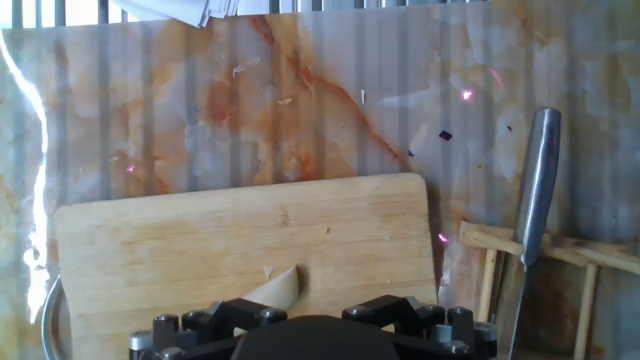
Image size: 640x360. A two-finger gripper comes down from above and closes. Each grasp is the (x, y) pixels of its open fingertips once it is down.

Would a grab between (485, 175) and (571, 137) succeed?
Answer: Yes

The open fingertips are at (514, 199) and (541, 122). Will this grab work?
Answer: No

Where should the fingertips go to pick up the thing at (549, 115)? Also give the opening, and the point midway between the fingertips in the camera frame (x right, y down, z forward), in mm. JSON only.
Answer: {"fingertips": [[489, 164], [561, 192]], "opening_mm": 62, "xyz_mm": [161, 2, 361]}

